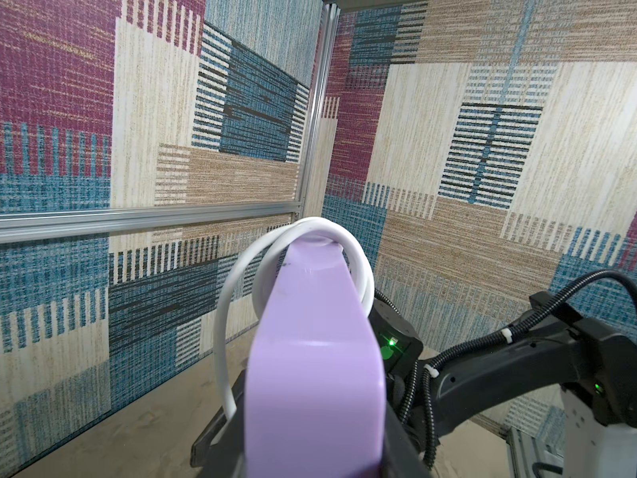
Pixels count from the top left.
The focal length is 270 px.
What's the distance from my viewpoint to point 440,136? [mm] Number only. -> 683
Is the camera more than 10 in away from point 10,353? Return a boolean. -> True
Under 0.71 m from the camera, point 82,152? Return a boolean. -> True
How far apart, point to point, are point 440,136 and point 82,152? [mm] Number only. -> 734
